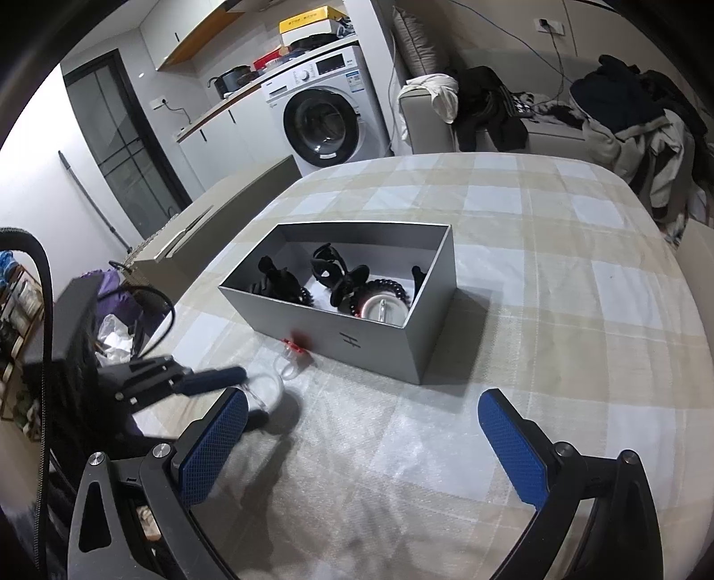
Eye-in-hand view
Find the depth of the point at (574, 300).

18.4 cm

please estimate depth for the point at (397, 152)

126.8 cm

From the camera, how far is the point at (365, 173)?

48.4 cm

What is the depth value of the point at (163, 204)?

175.4 cm

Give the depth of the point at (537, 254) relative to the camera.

22.9 cm

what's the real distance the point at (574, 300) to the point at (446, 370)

13.1 cm

